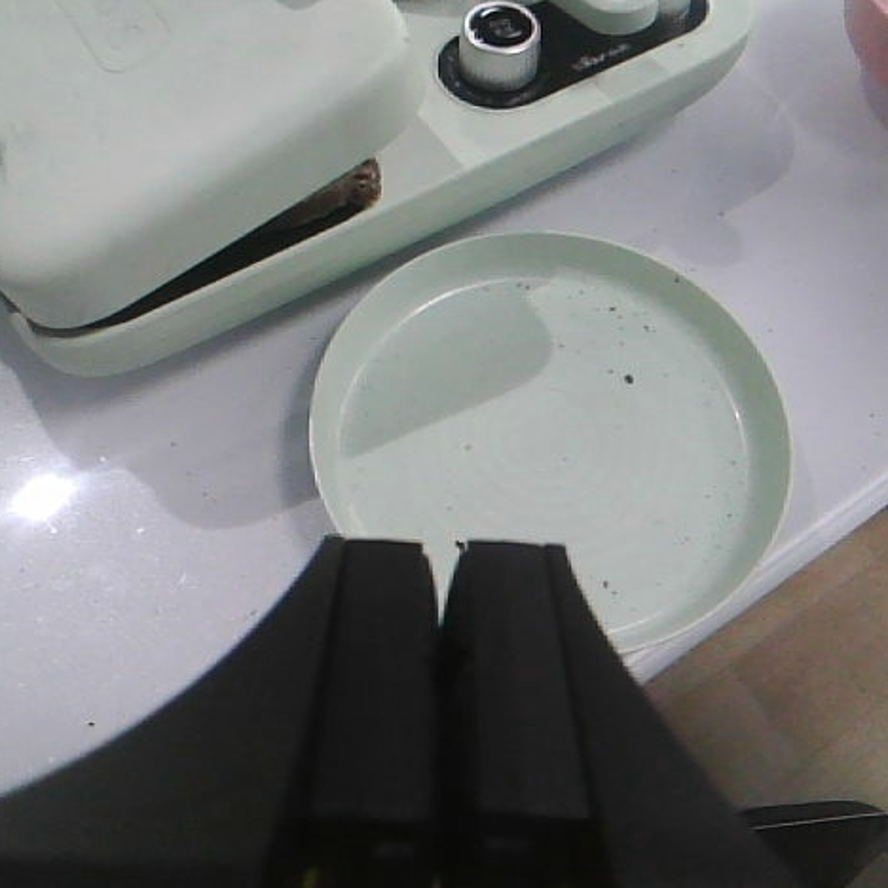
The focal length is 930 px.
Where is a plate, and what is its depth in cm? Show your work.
Pixel: (530, 386)
Edge pixels: (326, 353), (784, 501)
Size in the image = √((784 − 326)² + (501 − 353)²) = 481 px
Actual size ≈ 18.4 cm
Distance = focal length × actual size / size in the image = 930 × 18.4 / 481 = 35.6 cm
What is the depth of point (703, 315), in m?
0.391
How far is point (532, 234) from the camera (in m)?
0.401
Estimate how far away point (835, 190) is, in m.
0.449
